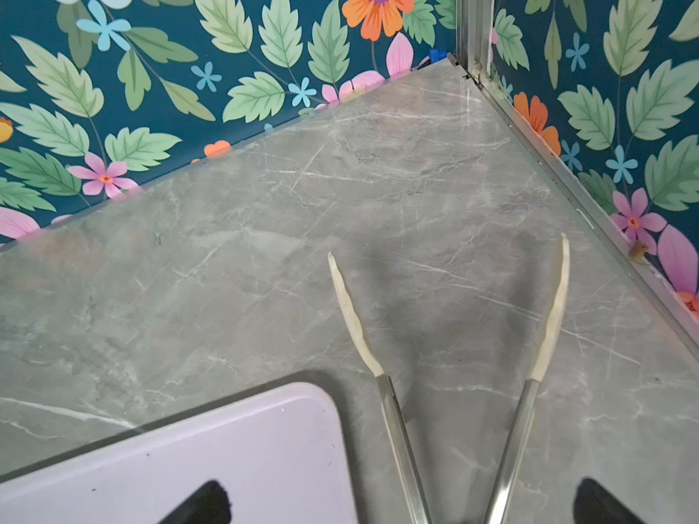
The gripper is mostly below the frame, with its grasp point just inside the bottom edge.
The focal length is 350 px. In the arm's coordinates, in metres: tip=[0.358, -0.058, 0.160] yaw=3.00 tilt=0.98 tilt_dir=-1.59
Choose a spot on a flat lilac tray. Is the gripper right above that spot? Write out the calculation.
Flat lilac tray: at (147, 482)
Spot straight below the gripper: (437, 499)
Offset right in the picture ≈ -0.212 m
Offset up in the picture ≈ 0.012 m
Picture right, in the arm's axes = (cos(yaw), sin(yaw)) = (cos(3.00), sin(3.00)) = (-0.990, 0.141)
Picture up, in the arm's axes = (-sin(yaw), cos(yaw)) = (-0.141, -0.990)
Move = offset right * picture right + offset up * picture up = -0.212 * (-0.990, 0.141) + 0.012 * (-0.141, -0.990) = (0.208, -0.042) m
Target = tip + move = (0.358, -0.058) + (0.208, -0.042) = (0.566, -0.100) m
Distance to move = sqrt(0.208^2 + (-0.042)^2) = 0.212 m
Lined up (within 0.02 m)? 0.212 >= 0.02, so no
